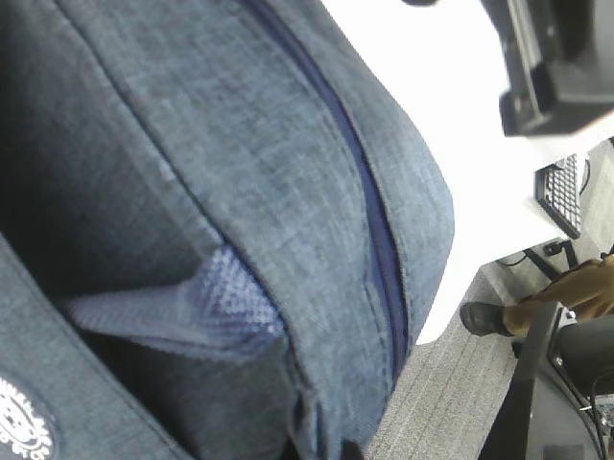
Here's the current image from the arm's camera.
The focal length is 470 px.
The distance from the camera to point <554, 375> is 36.6 cm.
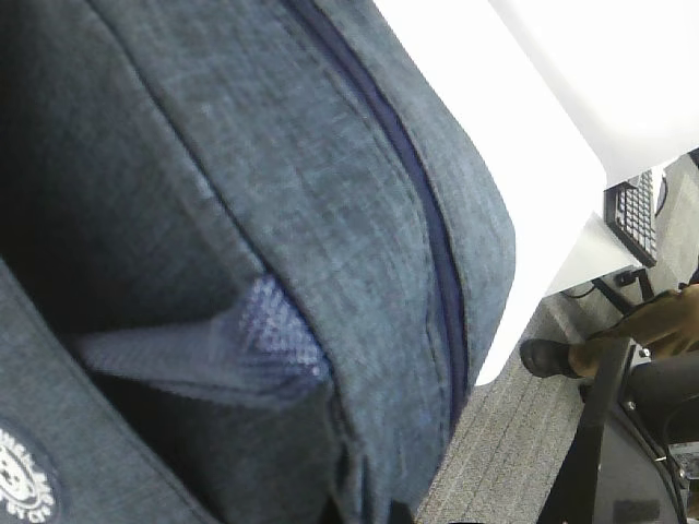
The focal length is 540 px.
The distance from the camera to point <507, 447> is 135.3 cm.
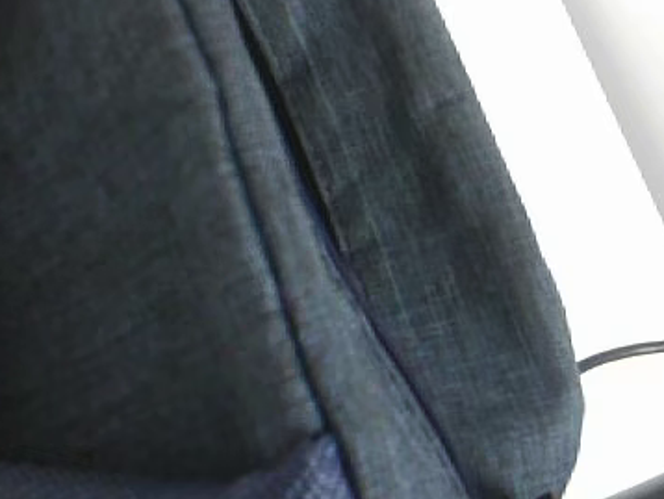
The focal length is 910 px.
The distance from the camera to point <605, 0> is 75.9 cm.
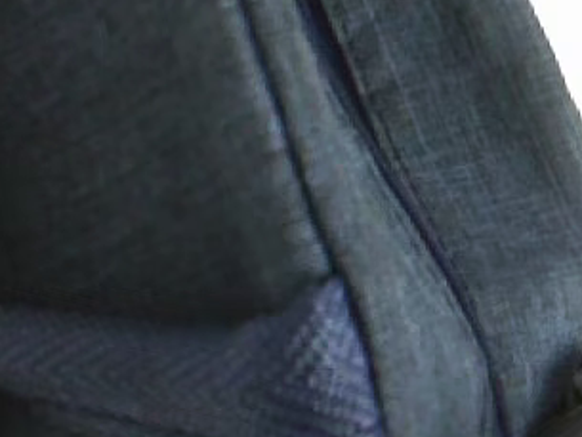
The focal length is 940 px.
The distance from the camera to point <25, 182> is 13.7 cm.
